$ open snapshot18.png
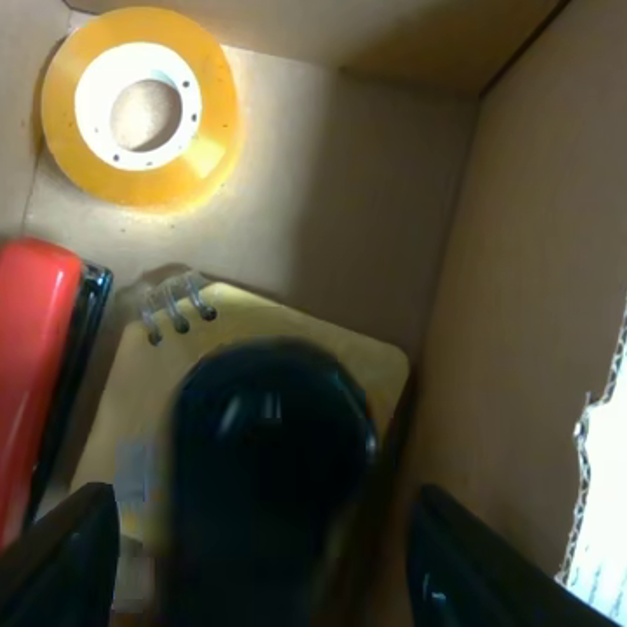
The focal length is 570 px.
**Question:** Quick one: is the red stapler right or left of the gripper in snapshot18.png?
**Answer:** Left.

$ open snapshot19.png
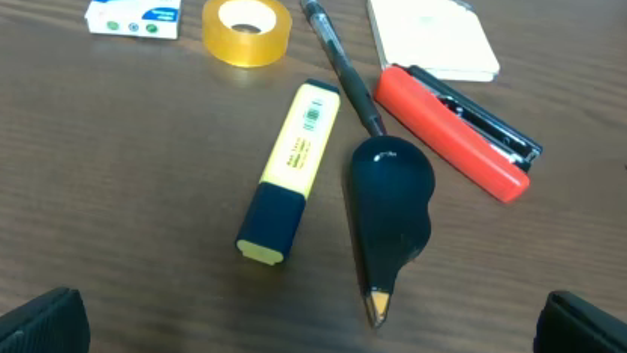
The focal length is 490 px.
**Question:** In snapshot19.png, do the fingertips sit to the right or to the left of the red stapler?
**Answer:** Left.

